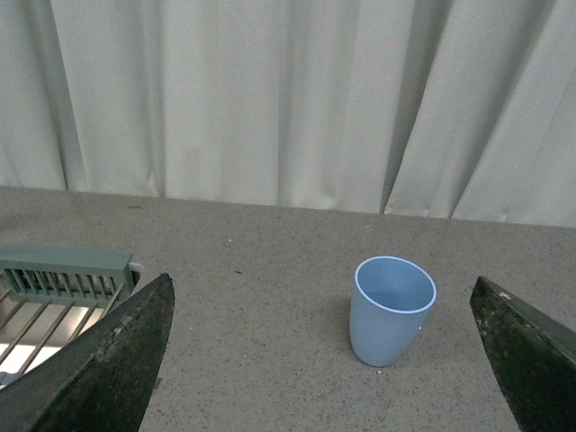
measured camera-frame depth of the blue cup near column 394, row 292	40.0 cm.
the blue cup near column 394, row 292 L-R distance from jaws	Right 10.9 cm.
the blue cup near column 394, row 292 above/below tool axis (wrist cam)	Down 20.3 cm.
